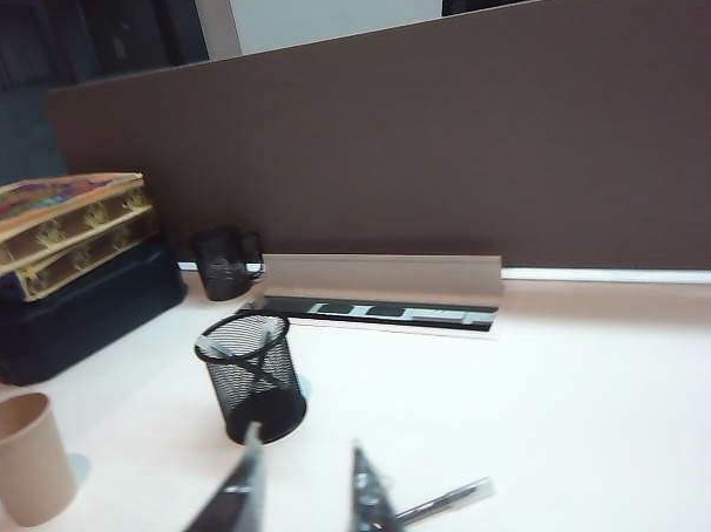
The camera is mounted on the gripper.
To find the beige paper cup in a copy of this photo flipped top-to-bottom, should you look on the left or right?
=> left
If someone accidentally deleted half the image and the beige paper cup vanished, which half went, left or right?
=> left
